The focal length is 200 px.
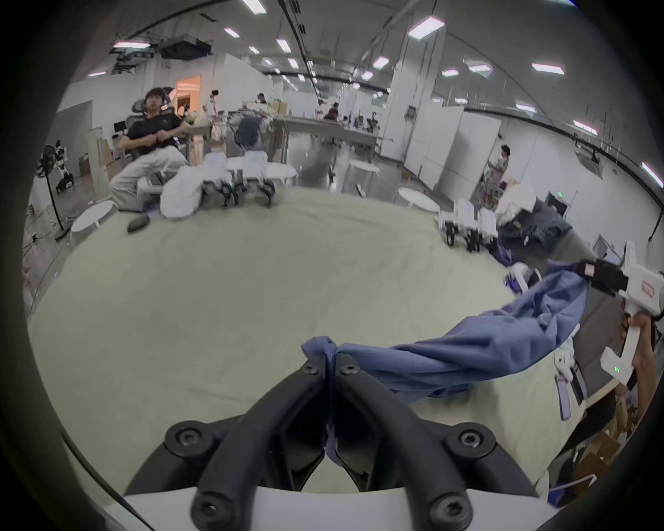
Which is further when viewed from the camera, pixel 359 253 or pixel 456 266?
pixel 456 266

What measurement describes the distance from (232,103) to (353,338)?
7.22 m

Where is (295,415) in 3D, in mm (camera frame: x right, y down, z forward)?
(-14, 57, 62)

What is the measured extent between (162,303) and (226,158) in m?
0.58

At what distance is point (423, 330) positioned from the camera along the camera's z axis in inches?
15.33

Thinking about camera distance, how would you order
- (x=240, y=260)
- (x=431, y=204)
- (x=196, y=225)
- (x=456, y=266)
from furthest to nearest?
(x=431, y=204), (x=456, y=266), (x=196, y=225), (x=240, y=260)

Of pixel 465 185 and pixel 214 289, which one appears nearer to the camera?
pixel 214 289

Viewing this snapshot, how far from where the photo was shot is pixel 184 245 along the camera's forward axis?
44.8cm

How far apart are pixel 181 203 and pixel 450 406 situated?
0.90 metres

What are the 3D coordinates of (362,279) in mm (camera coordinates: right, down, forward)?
(74, 34, 475)

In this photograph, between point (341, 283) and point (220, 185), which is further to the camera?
point (220, 185)

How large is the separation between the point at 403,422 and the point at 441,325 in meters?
0.43

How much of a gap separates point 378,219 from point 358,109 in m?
6.70

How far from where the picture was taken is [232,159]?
1.23 m

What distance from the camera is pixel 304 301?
395 mm

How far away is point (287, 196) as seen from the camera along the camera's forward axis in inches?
30.41

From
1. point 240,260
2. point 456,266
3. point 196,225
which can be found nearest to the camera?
point 240,260

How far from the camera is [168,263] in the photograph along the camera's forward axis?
38.7cm

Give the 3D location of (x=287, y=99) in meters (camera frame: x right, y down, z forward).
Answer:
(-1.463, -5.480, 4.993)

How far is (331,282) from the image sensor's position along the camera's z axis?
451 mm

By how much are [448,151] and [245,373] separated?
4059 millimetres

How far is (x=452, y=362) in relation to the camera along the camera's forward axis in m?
0.15

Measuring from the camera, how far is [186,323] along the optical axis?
29.4 cm
